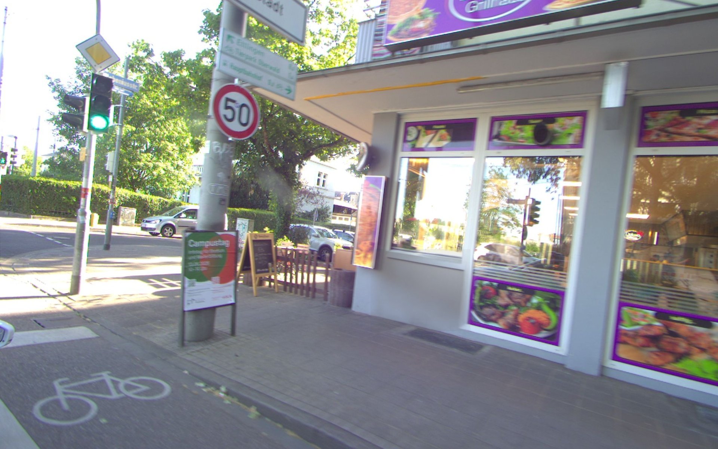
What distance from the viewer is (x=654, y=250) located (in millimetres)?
15224

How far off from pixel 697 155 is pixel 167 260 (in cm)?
1093

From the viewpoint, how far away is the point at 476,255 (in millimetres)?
5169

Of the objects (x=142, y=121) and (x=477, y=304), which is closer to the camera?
(x=477, y=304)

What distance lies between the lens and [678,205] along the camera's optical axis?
10.3 metres

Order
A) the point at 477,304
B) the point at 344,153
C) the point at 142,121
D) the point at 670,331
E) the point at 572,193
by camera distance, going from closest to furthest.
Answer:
1. the point at 670,331
2. the point at 477,304
3. the point at 572,193
4. the point at 344,153
5. the point at 142,121

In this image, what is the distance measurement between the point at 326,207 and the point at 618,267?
38.8 meters

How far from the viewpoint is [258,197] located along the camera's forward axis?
115ft

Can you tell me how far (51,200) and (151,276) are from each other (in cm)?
1555

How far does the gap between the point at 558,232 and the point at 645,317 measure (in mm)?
4016

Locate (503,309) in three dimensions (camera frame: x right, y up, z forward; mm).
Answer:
(1915, -961, 4944)

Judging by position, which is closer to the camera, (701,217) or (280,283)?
(280,283)

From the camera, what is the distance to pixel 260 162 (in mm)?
13710

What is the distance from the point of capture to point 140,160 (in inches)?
874

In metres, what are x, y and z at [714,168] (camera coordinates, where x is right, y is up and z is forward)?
(6.14, 1.10, 6.39)

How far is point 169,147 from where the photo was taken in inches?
912

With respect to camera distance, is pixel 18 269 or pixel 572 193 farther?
pixel 572 193

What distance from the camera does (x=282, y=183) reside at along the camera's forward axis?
14268mm

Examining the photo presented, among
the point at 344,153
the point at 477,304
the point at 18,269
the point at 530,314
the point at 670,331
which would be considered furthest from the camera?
the point at 344,153

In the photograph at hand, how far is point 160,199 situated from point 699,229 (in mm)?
25606

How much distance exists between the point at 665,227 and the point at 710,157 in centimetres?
1355

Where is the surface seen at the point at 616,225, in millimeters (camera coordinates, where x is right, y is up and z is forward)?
(2912, 106, 4206)

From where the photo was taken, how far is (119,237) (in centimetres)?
1581
